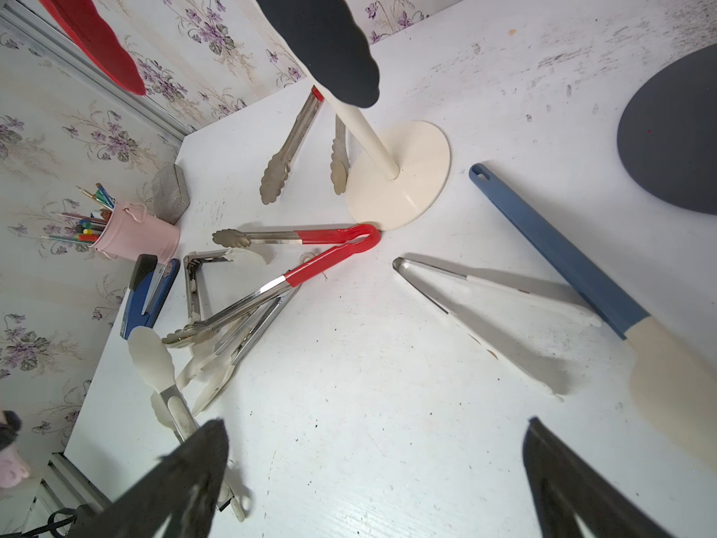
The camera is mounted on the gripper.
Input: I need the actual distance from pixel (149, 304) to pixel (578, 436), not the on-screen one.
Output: about 65.4 cm
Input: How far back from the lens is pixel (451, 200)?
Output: about 31.5 cm
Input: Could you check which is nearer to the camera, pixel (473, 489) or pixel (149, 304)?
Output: pixel (473, 489)
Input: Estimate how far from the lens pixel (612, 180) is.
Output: about 23.9 cm
